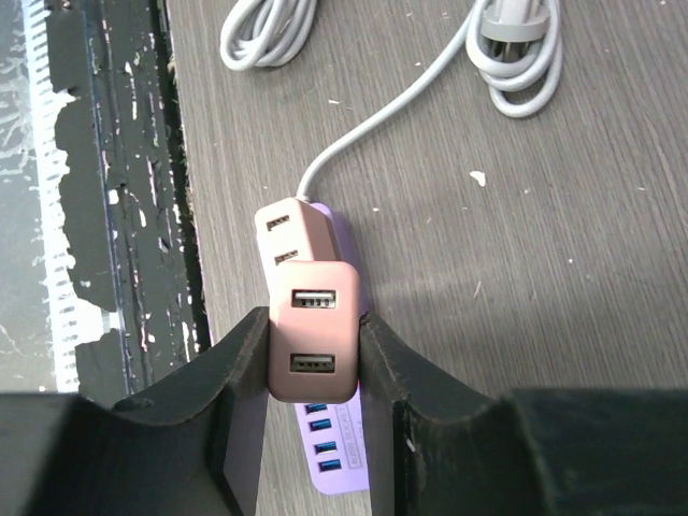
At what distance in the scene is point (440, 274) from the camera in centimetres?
27.4

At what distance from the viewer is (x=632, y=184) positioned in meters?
0.252

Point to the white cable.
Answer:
(377, 118)

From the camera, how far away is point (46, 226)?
0.359m

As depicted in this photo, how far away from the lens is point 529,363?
10.05 inches

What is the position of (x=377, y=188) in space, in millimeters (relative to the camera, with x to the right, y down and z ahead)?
(21, -43, 291)

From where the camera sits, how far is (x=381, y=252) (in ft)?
0.936

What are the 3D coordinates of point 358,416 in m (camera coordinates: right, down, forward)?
(0.008, 0.085, 0.247)

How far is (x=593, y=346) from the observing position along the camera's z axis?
0.813ft

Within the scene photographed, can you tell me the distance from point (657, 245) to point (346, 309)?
0.199 metres

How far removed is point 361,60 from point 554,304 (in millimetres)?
191

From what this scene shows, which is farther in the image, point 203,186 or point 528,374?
point 203,186

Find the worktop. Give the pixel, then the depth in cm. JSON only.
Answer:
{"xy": [624, 269], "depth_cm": 24.8}

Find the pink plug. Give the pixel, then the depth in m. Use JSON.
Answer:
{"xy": [313, 312], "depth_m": 0.129}

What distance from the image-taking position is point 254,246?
1.016ft

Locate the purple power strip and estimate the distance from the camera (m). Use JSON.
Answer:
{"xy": [343, 457], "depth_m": 0.247}

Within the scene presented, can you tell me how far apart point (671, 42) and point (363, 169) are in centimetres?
17.7

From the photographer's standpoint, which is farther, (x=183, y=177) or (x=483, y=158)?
(x=183, y=177)

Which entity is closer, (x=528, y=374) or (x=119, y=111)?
(x=528, y=374)

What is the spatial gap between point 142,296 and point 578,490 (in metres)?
0.342

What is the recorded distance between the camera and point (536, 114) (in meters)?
0.270
